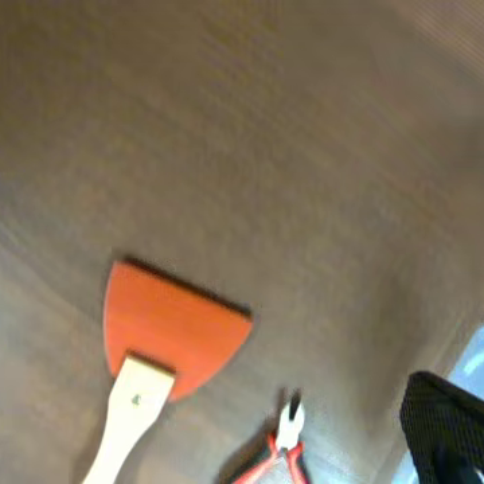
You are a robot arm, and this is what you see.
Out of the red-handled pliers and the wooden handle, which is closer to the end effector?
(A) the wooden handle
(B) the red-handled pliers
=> A
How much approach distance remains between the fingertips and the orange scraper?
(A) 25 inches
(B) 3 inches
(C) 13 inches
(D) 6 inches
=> D
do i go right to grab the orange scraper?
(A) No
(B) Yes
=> A
